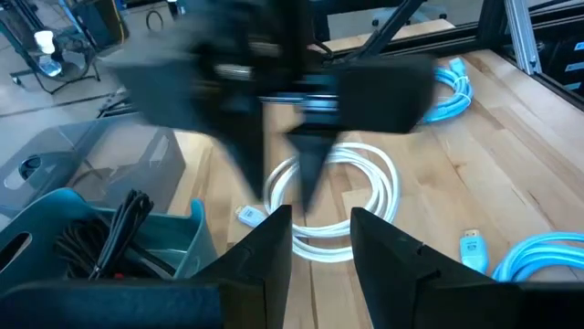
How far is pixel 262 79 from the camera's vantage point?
15.5 centimetres

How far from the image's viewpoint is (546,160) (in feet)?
1.07

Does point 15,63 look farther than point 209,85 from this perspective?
Yes

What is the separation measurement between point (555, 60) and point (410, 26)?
26.9 cm

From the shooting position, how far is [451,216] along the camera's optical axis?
0.988ft

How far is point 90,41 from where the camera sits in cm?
329.1

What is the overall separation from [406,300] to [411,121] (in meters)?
0.09

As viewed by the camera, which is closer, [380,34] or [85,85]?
[380,34]

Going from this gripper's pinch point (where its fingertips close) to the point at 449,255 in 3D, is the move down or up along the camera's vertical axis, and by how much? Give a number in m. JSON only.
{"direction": "down", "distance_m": 0.062}

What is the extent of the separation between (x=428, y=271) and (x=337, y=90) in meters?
0.10

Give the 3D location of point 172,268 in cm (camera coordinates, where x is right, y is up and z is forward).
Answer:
(-11.4, -9.4, 27.4)

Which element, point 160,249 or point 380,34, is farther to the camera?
point 380,34

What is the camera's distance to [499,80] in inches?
17.83

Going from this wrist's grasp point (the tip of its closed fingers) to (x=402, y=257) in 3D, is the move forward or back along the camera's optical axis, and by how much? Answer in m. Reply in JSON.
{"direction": "back", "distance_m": 0.042}

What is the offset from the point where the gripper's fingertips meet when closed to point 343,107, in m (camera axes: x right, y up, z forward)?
(0.013, 0.047, 0.029)

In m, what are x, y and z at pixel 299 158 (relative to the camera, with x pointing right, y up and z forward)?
(0.003, 0.006, 0.179)

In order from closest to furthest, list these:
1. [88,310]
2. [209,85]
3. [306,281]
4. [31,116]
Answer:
[88,310] < [209,85] < [306,281] < [31,116]

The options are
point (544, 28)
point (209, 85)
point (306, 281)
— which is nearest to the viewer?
point (209, 85)

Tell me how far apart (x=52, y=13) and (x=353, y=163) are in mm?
4347

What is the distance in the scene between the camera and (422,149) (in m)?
0.38

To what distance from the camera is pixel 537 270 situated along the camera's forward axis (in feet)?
0.81

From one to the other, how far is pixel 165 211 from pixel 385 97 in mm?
334

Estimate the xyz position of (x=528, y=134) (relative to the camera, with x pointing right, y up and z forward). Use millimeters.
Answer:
(288, 40, 360)

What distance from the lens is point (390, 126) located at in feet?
0.43

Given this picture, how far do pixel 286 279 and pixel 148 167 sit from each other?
319 millimetres

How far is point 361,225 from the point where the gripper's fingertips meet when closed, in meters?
0.02

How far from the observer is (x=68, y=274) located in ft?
1.04
